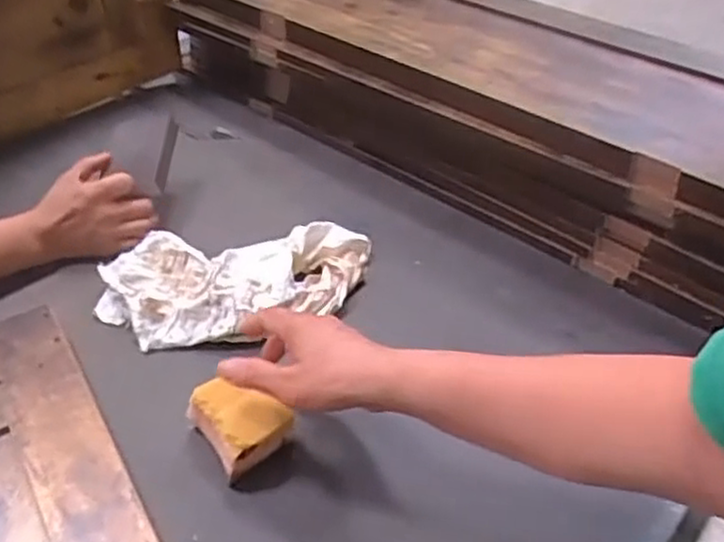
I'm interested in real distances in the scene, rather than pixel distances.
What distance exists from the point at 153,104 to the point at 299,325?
0.630 metres

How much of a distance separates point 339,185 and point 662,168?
1.211 feet

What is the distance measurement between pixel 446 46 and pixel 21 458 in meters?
0.626

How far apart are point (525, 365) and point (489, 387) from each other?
27mm

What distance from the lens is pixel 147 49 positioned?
3.430ft

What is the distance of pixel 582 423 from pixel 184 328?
0.370 meters

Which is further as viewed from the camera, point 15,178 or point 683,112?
point 15,178

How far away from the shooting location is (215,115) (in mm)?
1004

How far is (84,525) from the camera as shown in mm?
504

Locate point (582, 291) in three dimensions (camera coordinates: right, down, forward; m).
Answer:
(0.226, 0.019, 0.745)

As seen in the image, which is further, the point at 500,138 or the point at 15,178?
the point at 15,178

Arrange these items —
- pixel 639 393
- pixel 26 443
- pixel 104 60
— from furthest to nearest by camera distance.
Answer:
pixel 104 60
pixel 26 443
pixel 639 393

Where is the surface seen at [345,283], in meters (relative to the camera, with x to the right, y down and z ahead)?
(-0.017, 0.011, 0.708)

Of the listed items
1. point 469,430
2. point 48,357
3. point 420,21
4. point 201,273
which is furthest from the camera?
point 420,21

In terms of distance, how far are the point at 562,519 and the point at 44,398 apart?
1.331ft

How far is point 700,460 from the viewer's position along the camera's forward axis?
15.78 inches

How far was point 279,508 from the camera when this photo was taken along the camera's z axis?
21.61 inches

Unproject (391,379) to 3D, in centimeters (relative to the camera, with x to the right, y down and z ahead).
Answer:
(1.9, 7.0, 47.8)

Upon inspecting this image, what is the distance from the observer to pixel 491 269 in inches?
30.19

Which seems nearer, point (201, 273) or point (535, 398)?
point (535, 398)

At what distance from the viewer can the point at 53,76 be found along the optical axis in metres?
0.960

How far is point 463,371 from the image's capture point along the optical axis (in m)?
0.470

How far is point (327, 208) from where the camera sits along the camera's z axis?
840 mm
